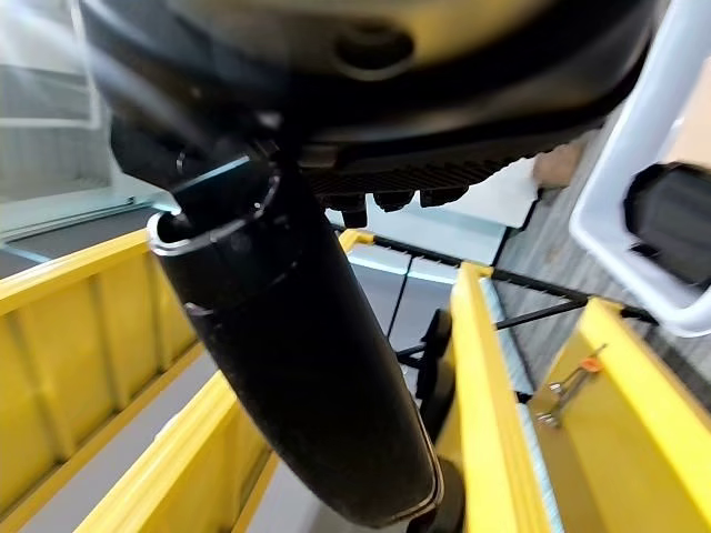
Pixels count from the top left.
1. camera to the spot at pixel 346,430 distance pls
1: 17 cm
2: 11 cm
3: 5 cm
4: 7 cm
4
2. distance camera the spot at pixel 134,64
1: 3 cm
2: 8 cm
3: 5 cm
3
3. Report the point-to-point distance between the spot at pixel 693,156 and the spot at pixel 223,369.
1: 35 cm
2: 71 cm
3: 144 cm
2
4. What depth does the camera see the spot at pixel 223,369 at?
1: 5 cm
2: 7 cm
2
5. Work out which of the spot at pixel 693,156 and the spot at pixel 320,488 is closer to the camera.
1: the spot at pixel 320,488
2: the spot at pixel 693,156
1
